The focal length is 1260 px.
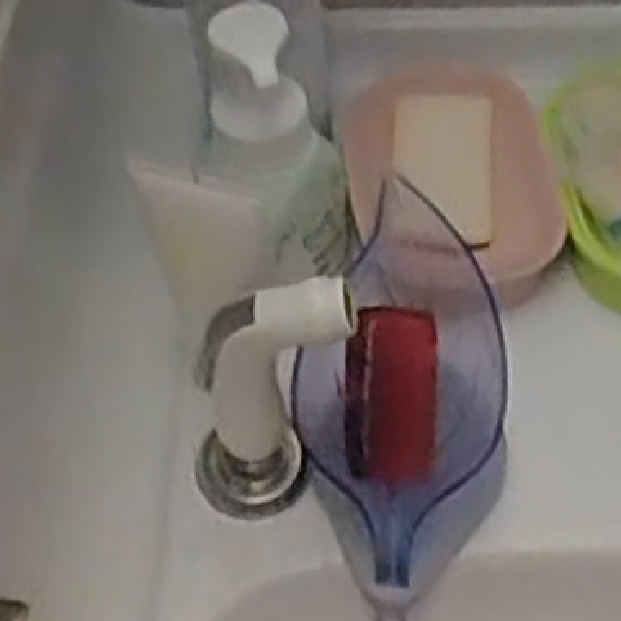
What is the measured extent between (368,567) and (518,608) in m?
0.084

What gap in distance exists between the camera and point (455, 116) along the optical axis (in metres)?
0.681

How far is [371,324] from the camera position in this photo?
1.827ft

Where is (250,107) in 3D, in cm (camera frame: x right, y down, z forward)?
(-2.7, -9.1, 56.8)

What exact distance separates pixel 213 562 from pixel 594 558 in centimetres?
17.5

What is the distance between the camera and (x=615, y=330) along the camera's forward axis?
632mm

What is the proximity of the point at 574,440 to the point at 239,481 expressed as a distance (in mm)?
159

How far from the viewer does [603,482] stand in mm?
600

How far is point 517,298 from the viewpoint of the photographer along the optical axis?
2.068ft

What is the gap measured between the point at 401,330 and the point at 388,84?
0.708ft

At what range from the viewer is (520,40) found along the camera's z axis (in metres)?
0.719

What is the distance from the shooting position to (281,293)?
19.89 inches

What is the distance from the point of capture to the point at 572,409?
2.015 ft

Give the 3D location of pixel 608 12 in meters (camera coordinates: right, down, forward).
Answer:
(0.175, -0.175, 0.716)

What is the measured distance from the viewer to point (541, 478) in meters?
0.604

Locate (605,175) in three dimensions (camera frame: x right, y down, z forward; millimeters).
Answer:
(153, -69, 643)

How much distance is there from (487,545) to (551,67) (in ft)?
0.935
